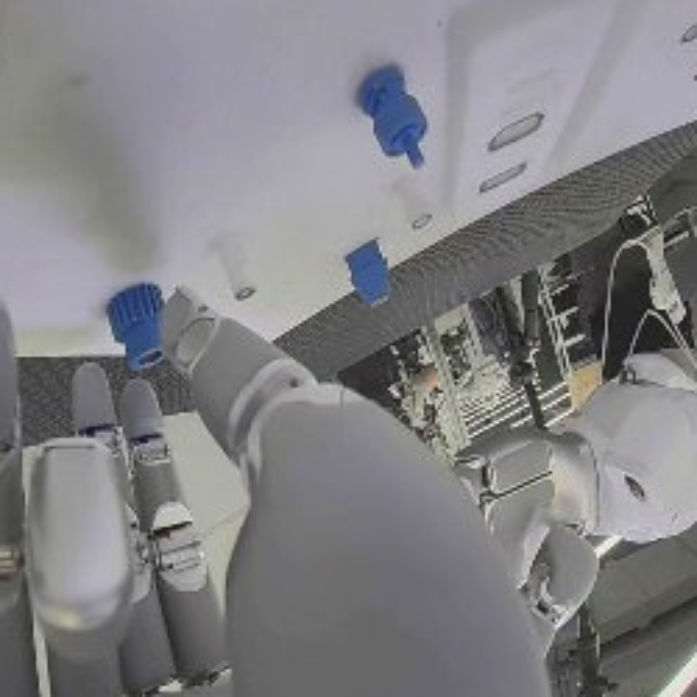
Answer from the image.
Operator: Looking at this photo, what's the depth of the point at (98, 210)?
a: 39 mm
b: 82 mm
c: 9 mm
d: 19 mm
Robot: b
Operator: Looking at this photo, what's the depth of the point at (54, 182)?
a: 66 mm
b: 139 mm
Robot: a
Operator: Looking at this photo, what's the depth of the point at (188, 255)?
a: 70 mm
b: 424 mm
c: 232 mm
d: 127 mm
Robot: d
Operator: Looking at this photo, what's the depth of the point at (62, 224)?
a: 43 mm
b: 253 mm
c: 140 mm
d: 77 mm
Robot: d
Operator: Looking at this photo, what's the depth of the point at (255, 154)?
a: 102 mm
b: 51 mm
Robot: a
